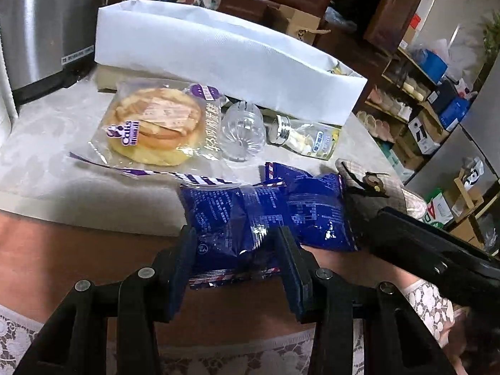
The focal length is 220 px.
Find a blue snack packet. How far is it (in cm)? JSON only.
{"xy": [231, 221], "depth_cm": 12.7}
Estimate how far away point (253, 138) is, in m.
0.192
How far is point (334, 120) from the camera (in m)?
0.257
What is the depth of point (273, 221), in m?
0.128
